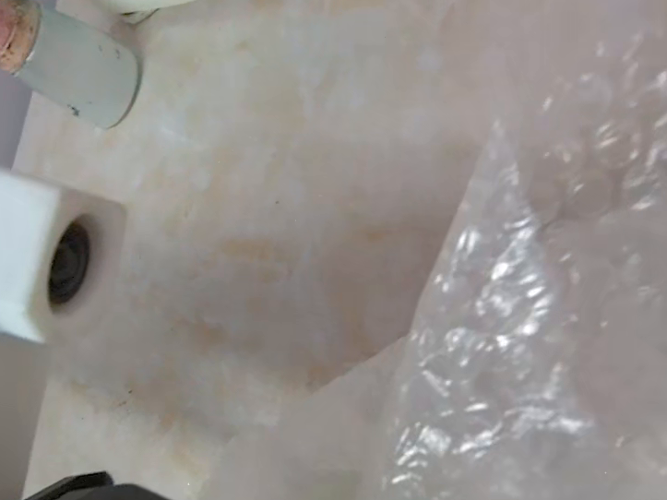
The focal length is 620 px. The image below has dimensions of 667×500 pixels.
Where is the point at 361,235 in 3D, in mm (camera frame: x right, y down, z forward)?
(14, -5, 324)

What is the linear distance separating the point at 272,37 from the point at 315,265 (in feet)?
0.525

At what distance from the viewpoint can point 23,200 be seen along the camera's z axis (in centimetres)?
13.0

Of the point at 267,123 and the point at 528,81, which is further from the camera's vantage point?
the point at 267,123

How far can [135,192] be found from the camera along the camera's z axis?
1.590ft

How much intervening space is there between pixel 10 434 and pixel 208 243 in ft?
0.893

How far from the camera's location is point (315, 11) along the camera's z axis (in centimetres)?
40.2

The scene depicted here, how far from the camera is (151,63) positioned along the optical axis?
0.517m

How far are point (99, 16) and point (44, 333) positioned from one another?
53.4cm

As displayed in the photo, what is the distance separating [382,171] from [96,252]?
199 mm

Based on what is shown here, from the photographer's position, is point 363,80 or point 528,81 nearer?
point 528,81

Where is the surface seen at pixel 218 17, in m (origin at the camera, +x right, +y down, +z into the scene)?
(-0.081, -0.151, 0.472)

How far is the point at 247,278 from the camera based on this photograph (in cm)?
37.3

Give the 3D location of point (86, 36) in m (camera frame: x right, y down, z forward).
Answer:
(-0.182, -0.143, 0.491)

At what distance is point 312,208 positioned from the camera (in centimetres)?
35.4

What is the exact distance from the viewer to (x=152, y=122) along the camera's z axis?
1.616 ft

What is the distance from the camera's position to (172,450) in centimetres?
37.2

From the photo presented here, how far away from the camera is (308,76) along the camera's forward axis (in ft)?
1.274

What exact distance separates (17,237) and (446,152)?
21.6cm

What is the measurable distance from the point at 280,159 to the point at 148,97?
0.570ft
